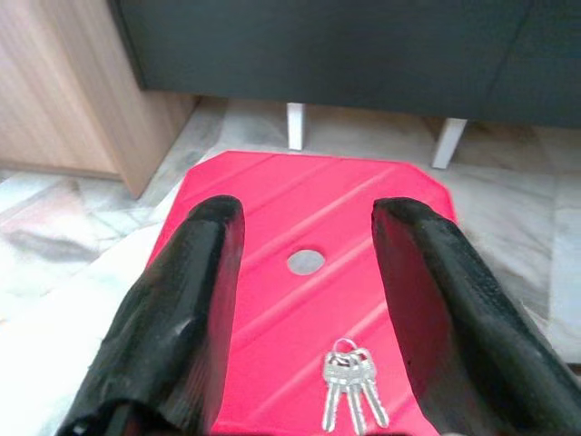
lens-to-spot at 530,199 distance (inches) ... 35.8
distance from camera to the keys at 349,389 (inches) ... 8.8
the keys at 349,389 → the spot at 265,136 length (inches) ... 36.9
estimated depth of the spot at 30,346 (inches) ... 27.5
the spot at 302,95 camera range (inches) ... 32.2
